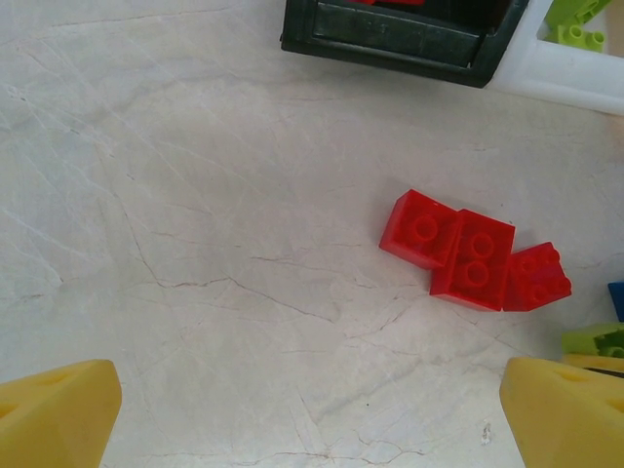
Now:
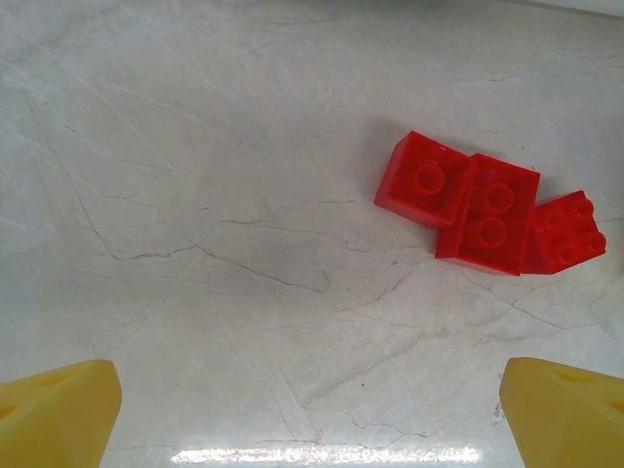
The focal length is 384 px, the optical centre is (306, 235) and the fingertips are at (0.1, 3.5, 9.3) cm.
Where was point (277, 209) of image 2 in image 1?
[298, 249]
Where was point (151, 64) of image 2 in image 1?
[199, 128]
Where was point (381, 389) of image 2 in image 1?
[383, 409]
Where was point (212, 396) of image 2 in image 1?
[236, 410]
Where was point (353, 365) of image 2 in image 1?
[359, 386]
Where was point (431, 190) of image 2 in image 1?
[426, 237]
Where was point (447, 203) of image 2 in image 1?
[439, 248]
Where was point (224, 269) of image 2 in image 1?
[252, 298]
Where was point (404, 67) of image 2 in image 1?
[403, 137]
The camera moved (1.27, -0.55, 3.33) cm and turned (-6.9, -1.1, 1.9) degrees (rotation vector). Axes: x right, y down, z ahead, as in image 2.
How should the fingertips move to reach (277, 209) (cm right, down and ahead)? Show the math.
Same point in image 1: (298, 249)
Lens distortion: small
Without the rotation = (298, 249) rotated by (6.9, 1.1, -1.9) degrees = (305, 203)
Parallax in x = 305 − 277 = 28 px
Pixels from centre = 305 − 306 = -1 px
Depth = (focal length × move right − pixels from centre × move ahead) ÷ parallax = (384 × 1.27 − (-1) × 3.33) ÷ 28 = (487.68 − (-3.33)) ÷ 28 = 491.01 ÷ 28 = 17.5 cm
Right of the camera = (x − centre x) × depth ÷ focal length = (277 − 306) × 17.5 ÷ 384 = -1.3 cm
Down from the camera = (y − centre y) × depth ÷ focal length = (209 − 235) × 17.5 ÷ 384 = -1.2 cm
From the fingertips = (right, down, depth) − fingertips = (-1.3, -1.2, 17.5) − (0.1, 3.5, 9.3) = (-1.4, -4.7, 8.2) cm
Between the fingers? no
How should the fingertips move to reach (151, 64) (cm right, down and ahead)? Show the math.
Same point in image 1: (199, 128)
Lens distortion: small
Without the rotation = (199, 128) rotated by (6.9, 1.1, -1.9) degrees = (198, 81)
Parallax in x = 198 − 151 = 47 px
Pixels from centre = 198 − 306 = -108 px
Depth = (focal length × move right − pixels from centre × move ahead) ÷ parallax = (384 × 1.27 − (-108) × 3.33) ÷ 47 = (487.68 − (-359.64)) ÷ 47 = 847.32 ÷ 47 = 18.0 cm
Right of the camera = (x − centre x) × depth ÷ focal length = (151 − 306) × 18.0 ÷ 384 = -7.3 cm
Down from the camera = (y − centre y) × depth ÷ focal length = (64 − 235) × 18.0 ÷ 384 = -8.0 cm
From the fingertips = (right, down, depth) − fingertips = (-7.3, -8.0, 18.0) − (0.1, 3.5, 9.3) = (-7.4, -11.5, 8.7) cm
Between the fingers? no
